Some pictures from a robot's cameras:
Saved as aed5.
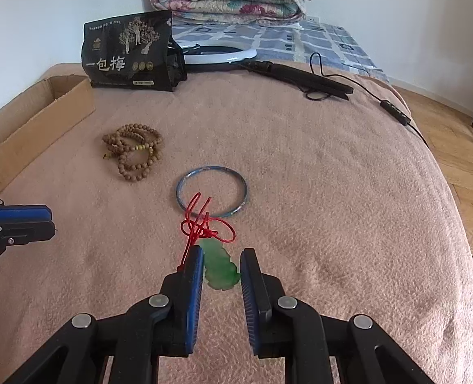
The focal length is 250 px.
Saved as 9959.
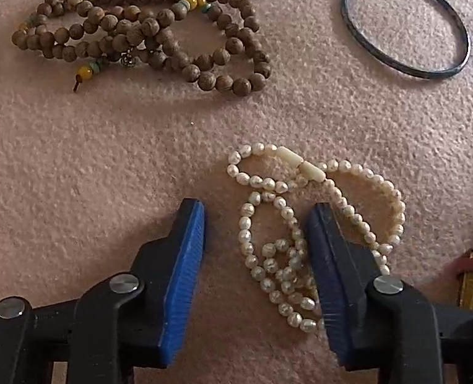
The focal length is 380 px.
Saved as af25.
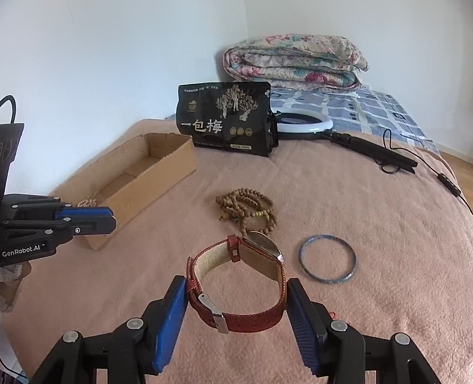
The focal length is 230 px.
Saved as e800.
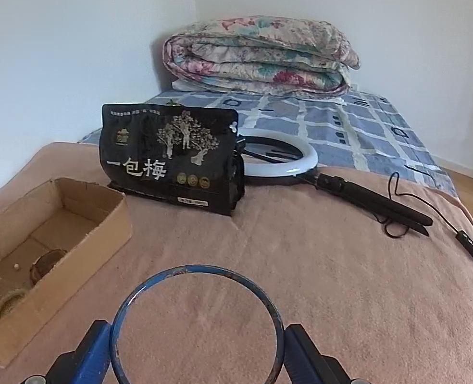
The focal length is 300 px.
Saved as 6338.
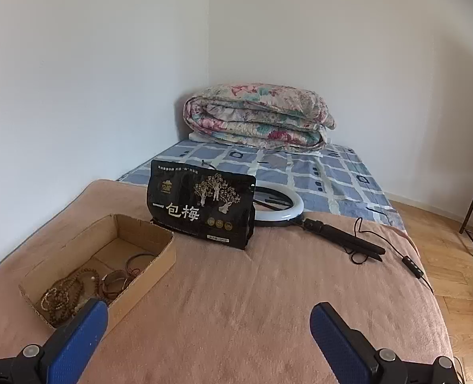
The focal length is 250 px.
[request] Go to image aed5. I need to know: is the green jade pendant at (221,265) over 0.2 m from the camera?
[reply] no
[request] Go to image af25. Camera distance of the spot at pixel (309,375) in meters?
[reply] 0.141 m
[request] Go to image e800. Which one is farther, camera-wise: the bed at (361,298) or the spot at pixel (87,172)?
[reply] the spot at pixel (87,172)
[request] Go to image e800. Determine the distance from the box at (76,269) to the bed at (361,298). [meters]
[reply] 0.326 m
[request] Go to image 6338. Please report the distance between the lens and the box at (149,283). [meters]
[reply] 0.355 m
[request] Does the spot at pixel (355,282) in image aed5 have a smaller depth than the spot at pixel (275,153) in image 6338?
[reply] yes
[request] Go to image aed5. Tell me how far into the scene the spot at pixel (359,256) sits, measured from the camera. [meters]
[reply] 0.203 m
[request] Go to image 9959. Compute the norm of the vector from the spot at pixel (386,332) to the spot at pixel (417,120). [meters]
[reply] 0.098 m
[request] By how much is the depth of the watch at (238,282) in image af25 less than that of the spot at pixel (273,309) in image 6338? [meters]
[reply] 0.124 m
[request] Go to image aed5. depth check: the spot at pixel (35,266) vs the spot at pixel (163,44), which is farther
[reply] the spot at pixel (163,44)
